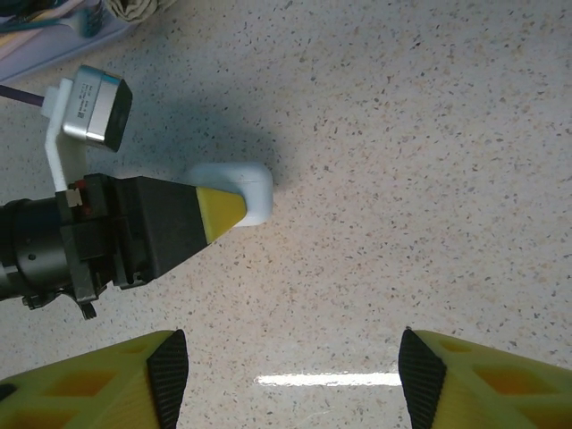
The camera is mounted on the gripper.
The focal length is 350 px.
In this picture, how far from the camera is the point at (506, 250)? about 220 millimeters
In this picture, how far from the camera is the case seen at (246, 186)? about 235 millimeters
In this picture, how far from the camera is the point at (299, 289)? about 277 millimeters
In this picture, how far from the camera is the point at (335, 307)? about 266 millimeters
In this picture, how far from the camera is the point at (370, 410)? about 261 millimeters
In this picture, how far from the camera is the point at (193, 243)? about 207 millimeters
